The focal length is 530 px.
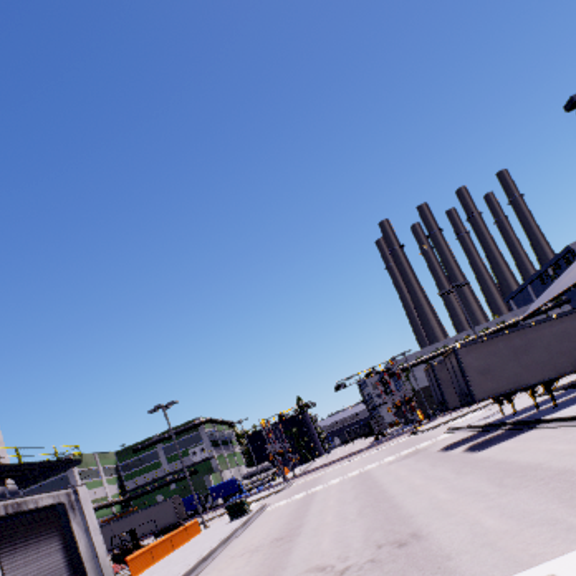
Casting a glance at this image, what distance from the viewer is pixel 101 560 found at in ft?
72.0

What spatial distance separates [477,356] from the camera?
24.3 m

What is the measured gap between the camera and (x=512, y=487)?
12.4 meters

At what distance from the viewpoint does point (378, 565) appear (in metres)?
10.3

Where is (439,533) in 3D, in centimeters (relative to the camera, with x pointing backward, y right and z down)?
(-1082, 328, 537)

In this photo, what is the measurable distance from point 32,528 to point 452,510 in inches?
628

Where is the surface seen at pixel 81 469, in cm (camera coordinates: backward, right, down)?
(-7576, -3044, 2732)

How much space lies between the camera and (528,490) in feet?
37.5

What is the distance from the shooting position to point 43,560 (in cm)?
1910

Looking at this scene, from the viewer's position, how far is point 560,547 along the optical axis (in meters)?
7.36

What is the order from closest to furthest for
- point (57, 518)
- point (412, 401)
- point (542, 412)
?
point (57, 518) < point (542, 412) < point (412, 401)

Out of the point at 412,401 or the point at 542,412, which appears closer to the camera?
the point at 542,412

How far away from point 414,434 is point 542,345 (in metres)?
34.2

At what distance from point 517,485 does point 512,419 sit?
49.3ft

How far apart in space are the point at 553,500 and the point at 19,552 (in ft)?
58.4

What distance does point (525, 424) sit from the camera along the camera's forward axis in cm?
2334

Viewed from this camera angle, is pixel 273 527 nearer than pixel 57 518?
No

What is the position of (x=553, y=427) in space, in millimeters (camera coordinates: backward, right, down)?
(-19434, 10075, 5422)

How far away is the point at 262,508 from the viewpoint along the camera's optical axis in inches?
1475

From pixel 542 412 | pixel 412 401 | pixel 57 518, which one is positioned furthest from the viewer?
pixel 412 401

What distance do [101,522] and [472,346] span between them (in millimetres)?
64867

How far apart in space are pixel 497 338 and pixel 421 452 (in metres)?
10.6
